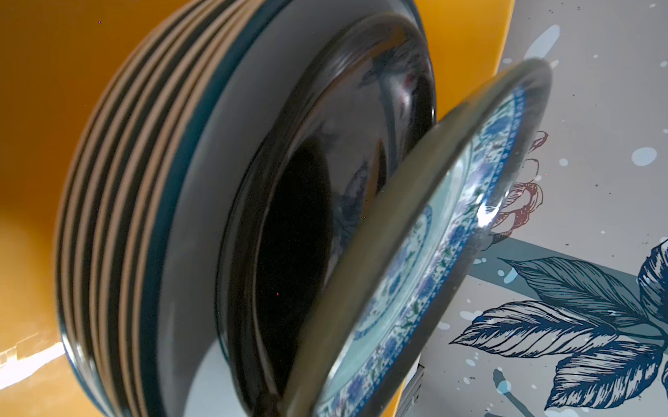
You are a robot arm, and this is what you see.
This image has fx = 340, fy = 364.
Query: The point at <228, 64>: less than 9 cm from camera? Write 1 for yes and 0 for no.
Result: 1
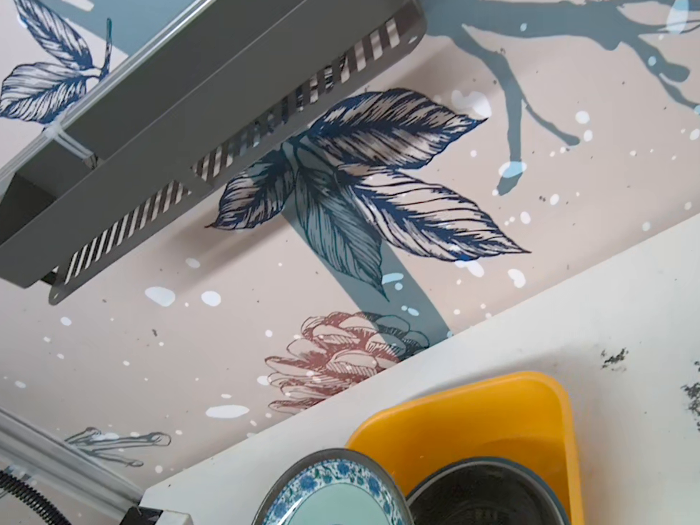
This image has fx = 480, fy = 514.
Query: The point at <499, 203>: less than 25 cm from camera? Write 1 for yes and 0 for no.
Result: 0
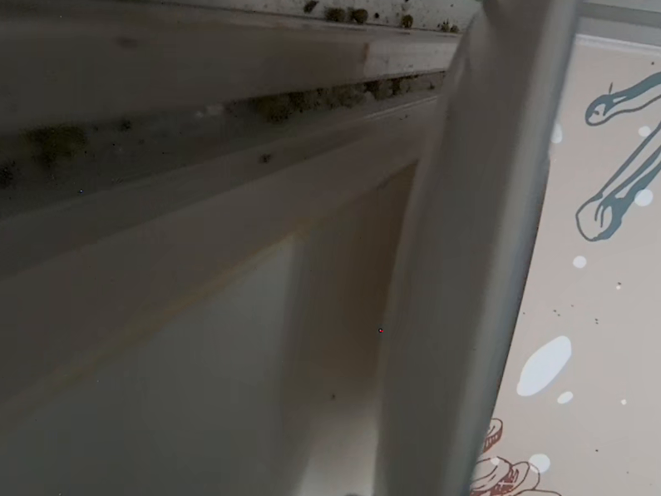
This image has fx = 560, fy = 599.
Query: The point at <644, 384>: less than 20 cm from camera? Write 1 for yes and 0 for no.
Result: 0
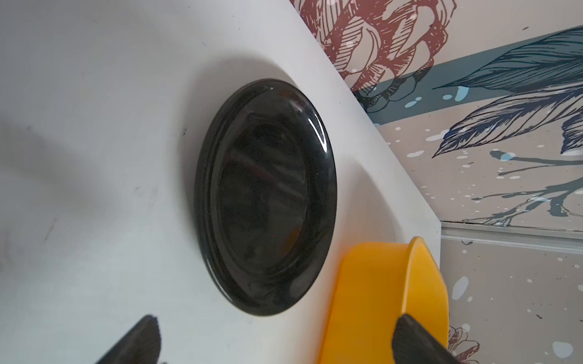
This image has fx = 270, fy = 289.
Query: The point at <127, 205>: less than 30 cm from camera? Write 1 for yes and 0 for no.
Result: 1
